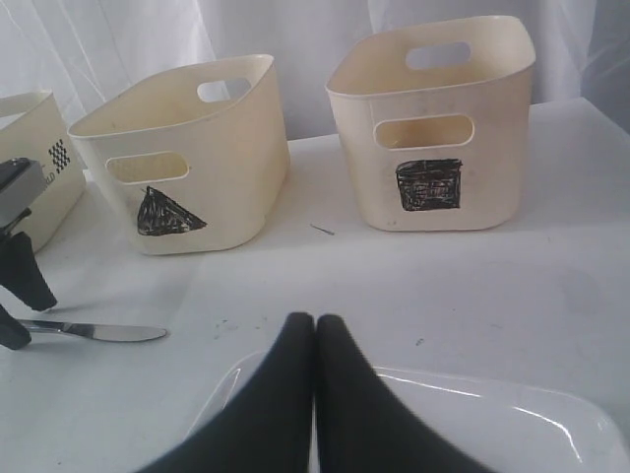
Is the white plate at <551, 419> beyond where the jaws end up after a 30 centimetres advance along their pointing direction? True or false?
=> false
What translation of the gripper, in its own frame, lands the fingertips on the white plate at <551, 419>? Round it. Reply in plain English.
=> The hand-frame displacement from the fingertips to the white plate at <551, 419> is 0.15 metres to the right, 0.15 metres down and 0.14 metres forward.
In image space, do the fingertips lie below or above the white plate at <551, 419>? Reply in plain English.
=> In the picture, the fingertips are above the white plate at <551, 419>.
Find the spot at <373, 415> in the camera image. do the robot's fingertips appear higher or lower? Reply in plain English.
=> The robot's fingertips are higher in the camera image.
